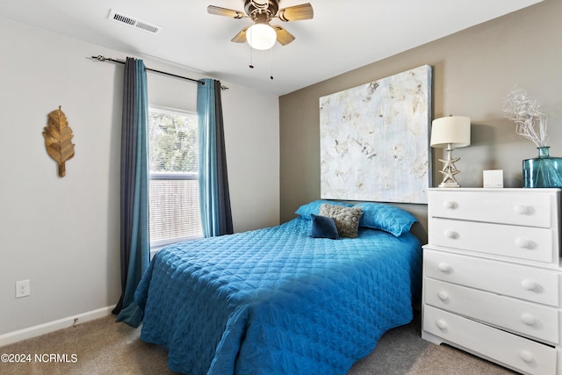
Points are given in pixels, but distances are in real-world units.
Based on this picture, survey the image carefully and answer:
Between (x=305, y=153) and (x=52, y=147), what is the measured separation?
2649mm

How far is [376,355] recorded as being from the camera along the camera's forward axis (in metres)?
1.87

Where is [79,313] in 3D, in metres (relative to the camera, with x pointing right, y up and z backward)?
(-1.80, -1.12, -2.38)

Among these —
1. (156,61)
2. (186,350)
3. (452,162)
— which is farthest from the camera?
(156,61)

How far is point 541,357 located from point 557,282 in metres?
0.45

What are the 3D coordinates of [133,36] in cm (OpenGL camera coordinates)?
(-129, 132, -233)

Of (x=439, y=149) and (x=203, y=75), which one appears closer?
(x=439, y=149)

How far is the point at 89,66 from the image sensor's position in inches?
95.5

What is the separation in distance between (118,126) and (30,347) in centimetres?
191

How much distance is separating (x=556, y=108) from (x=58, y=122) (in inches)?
150

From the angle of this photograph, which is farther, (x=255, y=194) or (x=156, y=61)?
(x=255, y=194)

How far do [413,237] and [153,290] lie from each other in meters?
2.23

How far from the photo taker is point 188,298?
62.8 inches

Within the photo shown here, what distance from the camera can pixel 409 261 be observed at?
7.20ft

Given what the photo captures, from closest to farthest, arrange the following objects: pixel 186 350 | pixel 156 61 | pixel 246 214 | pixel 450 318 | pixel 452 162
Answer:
pixel 186 350 < pixel 450 318 < pixel 452 162 < pixel 156 61 < pixel 246 214

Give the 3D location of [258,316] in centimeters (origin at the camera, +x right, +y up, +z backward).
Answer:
(-10, -58, -119)

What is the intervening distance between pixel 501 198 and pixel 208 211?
2646mm

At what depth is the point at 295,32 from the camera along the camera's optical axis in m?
2.28

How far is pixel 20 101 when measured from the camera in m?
2.13

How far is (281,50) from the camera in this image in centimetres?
260

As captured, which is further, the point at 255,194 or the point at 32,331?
the point at 255,194

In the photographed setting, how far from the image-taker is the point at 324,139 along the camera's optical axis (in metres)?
3.34

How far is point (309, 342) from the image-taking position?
134cm
